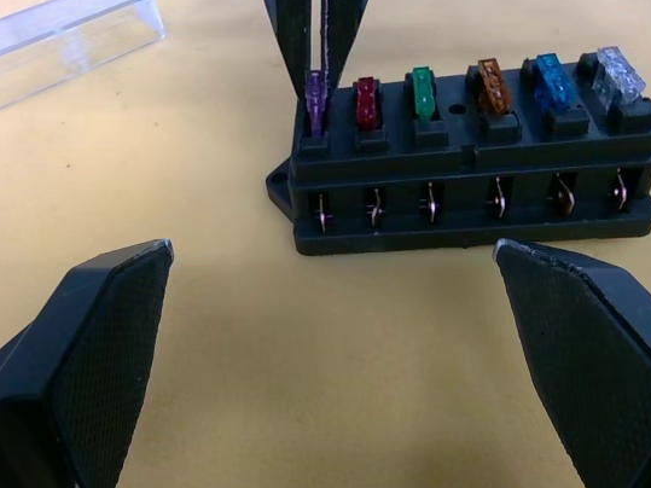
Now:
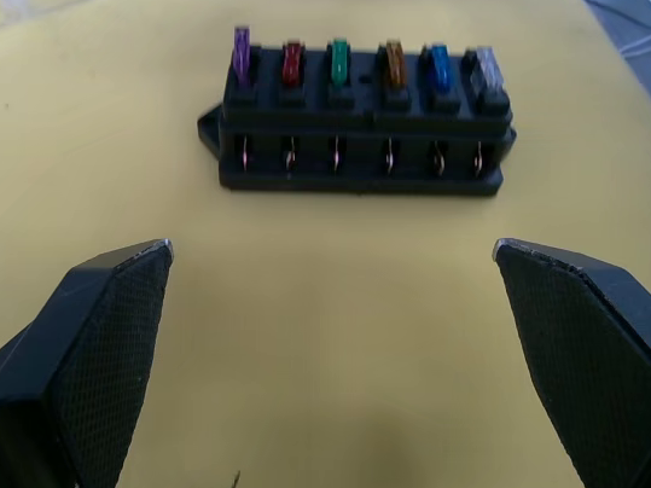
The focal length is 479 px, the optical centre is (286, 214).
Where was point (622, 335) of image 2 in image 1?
on the gripper
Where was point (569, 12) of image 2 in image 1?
out of view
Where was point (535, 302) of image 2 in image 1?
on the gripper
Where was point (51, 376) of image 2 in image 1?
on the gripper
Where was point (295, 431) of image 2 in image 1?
out of view
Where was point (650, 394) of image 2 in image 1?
on the gripper
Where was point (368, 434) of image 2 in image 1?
out of view
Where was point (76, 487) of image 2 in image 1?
on the gripper
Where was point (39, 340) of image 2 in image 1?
on the gripper
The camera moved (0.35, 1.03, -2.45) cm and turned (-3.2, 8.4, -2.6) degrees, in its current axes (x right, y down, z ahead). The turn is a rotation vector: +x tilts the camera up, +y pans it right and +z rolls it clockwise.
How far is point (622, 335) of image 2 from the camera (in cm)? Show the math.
In image 1: it moves with the camera, so can't triangulate
Estimated depth ≈ 6.5 cm
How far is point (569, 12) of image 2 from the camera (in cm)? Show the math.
In image 1: out of view, so can't triangulate
Estimated depth ≈ 24.9 cm
